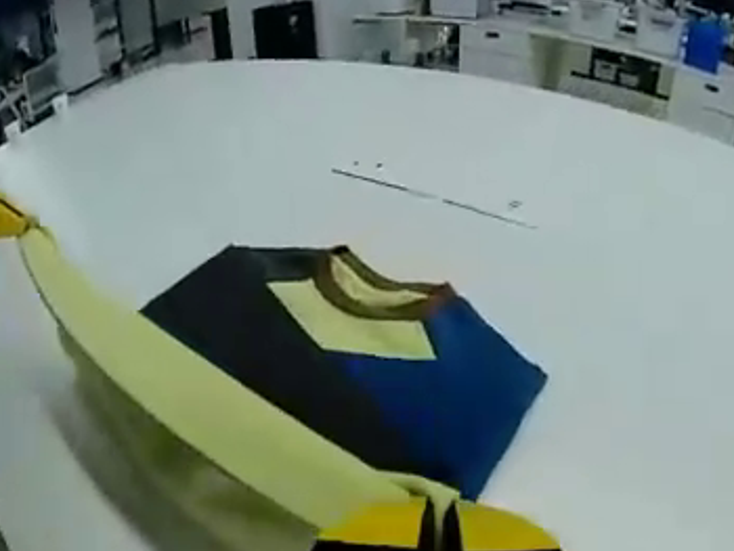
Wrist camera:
(1) I need to know if the spot at pixel (649,332) is closer than 600 mm to the camera. Yes or no?
Solution: Yes.
(2) Please estimate how far the spot at pixel (133,426) lies from the spot at pixel (504,541). [mm]
Solution: Estimated: 295 mm.
(3) Say which is nearer to the lens: the spot at pixel (705,28) or the spot at pixel (133,426).
Solution: Looks like the spot at pixel (133,426).
